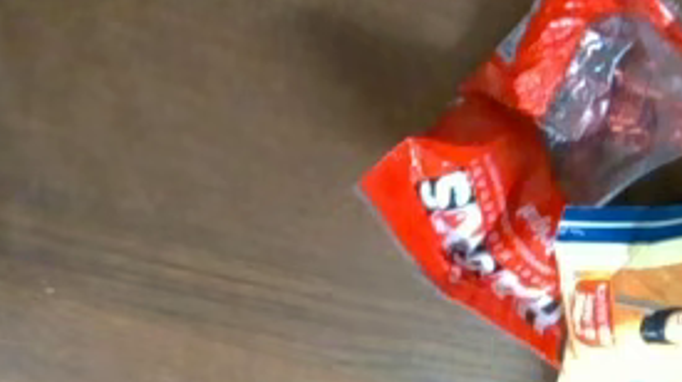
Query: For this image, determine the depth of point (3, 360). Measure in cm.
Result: Point (3, 360) sits 35.8 centimetres from the camera.
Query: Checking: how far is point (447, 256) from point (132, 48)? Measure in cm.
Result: As the crow flies, point (447, 256) to point (132, 48) is 15.5 centimetres.
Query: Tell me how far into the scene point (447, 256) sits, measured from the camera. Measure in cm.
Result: The distance from the camera to point (447, 256) is 31.0 centimetres.
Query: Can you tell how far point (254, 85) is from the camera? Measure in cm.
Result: Point (254, 85) lies at roughly 33.8 centimetres from the camera.
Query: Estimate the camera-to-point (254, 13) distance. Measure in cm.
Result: Point (254, 13) appears at a camera distance of 33.2 centimetres.
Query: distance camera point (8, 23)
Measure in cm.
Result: The camera sees point (8, 23) at a depth of 33.0 centimetres.
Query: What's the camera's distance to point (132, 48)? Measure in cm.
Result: In this image, the depth of point (132, 48) is roughly 33.3 centimetres.
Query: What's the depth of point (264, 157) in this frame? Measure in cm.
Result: In this image, the depth of point (264, 157) is roughly 34.4 centimetres.
